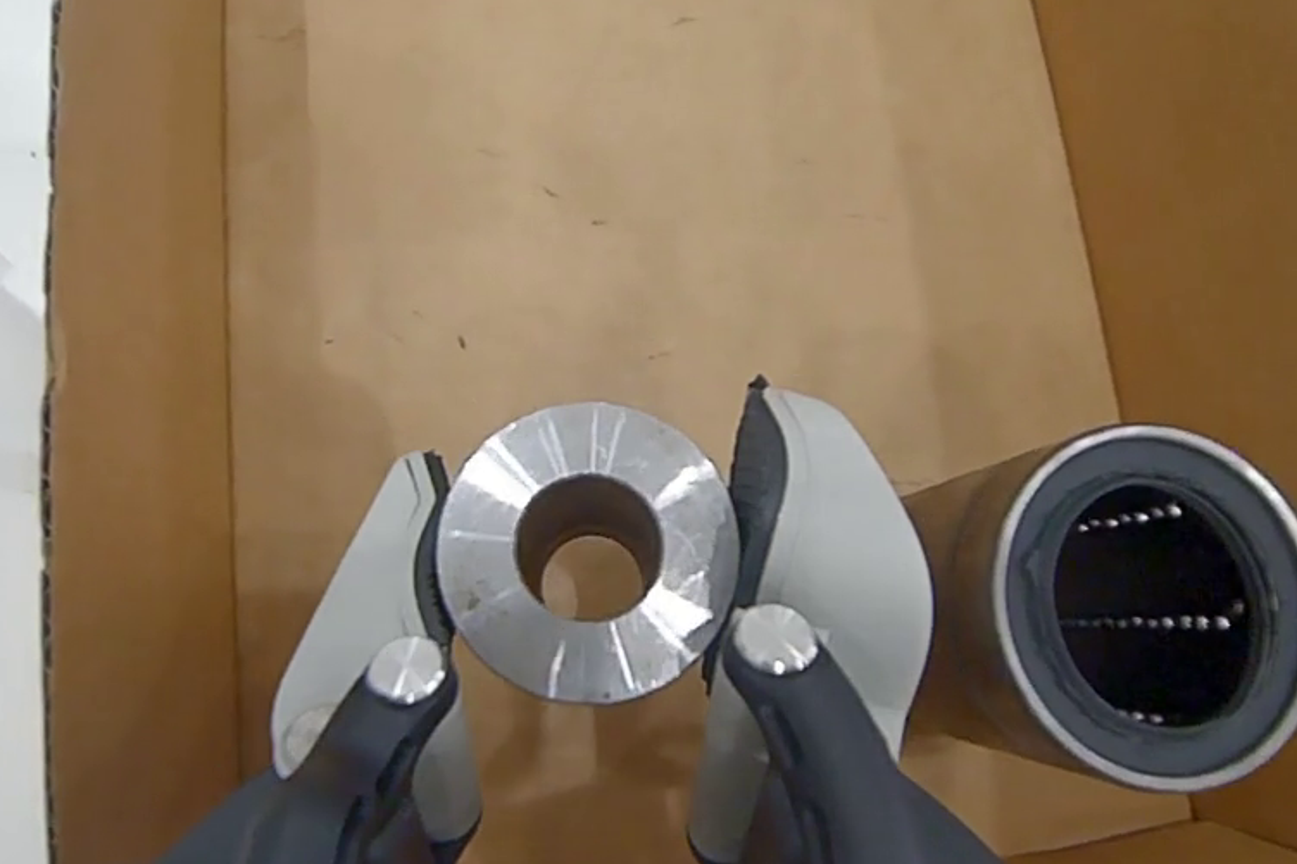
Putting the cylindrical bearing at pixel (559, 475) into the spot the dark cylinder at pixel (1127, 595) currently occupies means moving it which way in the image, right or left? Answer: right
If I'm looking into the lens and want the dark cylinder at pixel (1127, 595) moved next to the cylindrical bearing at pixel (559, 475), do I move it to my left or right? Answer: right
